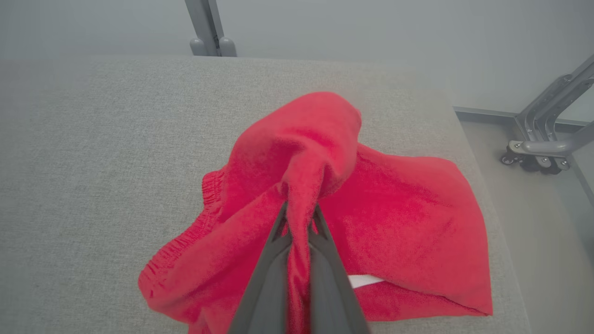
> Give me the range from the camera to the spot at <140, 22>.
about 553 millimeters
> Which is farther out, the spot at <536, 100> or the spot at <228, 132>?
the spot at <536, 100>
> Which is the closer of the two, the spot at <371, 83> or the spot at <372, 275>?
the spot at <372, 275>
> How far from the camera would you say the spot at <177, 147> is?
about 250 millimeters
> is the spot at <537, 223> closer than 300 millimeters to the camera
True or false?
false
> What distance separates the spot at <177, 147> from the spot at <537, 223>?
about 885 millimeters
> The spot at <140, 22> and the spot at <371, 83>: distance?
about 595 millimeters
